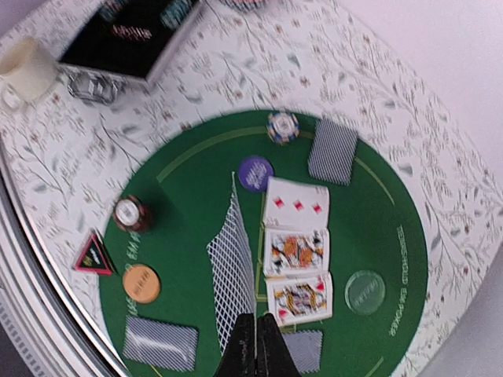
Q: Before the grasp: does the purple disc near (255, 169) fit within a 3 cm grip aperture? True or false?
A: false
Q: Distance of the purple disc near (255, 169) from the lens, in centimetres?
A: 35.4 cm
